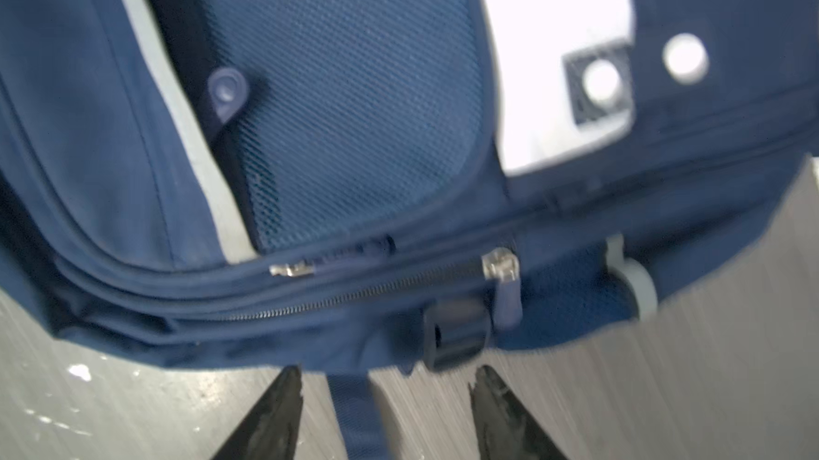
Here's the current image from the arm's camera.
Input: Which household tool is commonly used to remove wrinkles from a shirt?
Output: A clothes iron.
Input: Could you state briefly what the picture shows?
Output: The picture shows a blue fabric bag with zippers lying on a greyish surface, with two dark gripper fingers at the lower edge.
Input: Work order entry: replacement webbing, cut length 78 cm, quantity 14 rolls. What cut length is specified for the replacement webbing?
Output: The specified cut length is 78 cm.
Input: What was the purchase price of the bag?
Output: The photo cannot show that.
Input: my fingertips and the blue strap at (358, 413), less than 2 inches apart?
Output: No.
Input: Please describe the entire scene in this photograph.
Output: A dark blue fabric bag with mesh panels, zippers and pale trim fills the upper part of the view, resting on a greyish surface. Two dark gripper fingers reach in from the bottom edge, near a buckle and a blue strap. Parts of the image are somewhat blurred.
